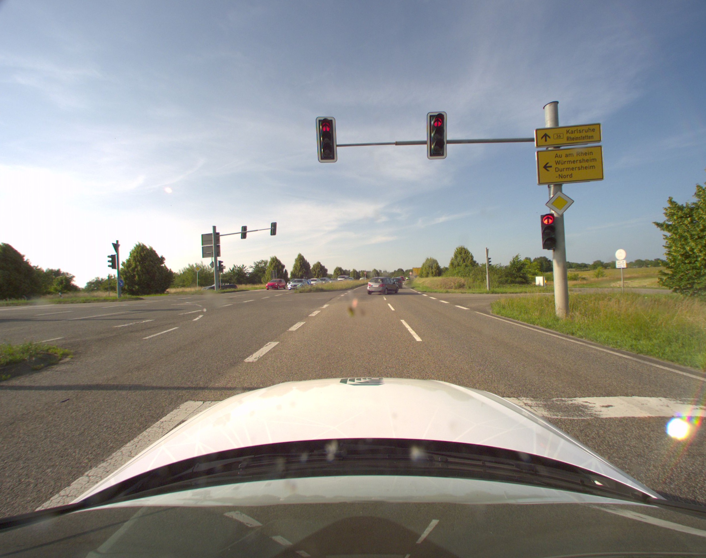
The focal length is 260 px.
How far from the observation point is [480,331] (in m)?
7.35

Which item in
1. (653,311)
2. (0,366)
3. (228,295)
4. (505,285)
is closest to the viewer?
(0,366)

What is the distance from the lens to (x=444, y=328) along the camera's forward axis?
7.84 metres

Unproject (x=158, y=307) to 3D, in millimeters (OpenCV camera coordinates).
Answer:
(-11545, 1695, 15312)

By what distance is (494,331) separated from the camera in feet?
24.1

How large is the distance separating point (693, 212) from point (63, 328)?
24.3 metres

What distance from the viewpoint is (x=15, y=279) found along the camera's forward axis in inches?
1315

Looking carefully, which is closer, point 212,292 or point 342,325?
point 342,325

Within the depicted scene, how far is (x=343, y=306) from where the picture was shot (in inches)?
557

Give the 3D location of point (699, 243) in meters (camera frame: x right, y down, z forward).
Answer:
(13.71, -1.32, 10.60)

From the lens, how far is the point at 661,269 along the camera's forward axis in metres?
12.1

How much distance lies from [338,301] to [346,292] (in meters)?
11.3

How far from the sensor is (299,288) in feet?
91.1

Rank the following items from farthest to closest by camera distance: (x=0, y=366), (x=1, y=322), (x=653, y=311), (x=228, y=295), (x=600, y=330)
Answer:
(x=228, y=295) → (x=1, y=322) → (x=653, y=311) → (x=600, y=330) → (x=0, y=366)

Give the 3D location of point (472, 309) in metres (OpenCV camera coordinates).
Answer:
(5.47, 1.50, 12.64)

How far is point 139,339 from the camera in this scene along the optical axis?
6814 millimetres

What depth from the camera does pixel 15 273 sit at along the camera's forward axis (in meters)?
33.8

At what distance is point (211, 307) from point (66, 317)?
5.52 metres

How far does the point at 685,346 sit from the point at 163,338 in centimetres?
1152

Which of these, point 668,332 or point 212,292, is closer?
point 668,332

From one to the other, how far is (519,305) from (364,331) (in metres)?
7.30

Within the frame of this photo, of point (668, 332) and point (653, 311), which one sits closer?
point (668, 332)

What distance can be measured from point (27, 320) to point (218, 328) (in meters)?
9.67
